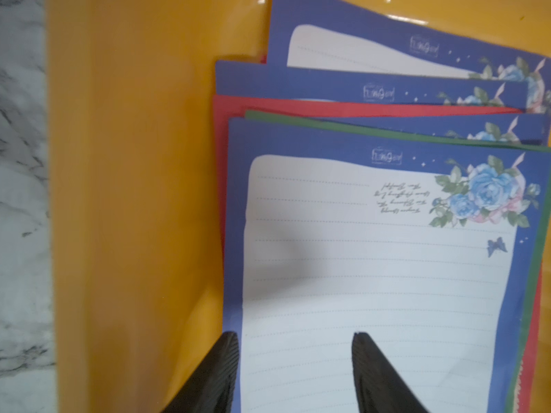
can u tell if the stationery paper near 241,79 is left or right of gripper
Left!
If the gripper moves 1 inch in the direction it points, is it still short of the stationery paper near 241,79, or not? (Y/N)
Y.
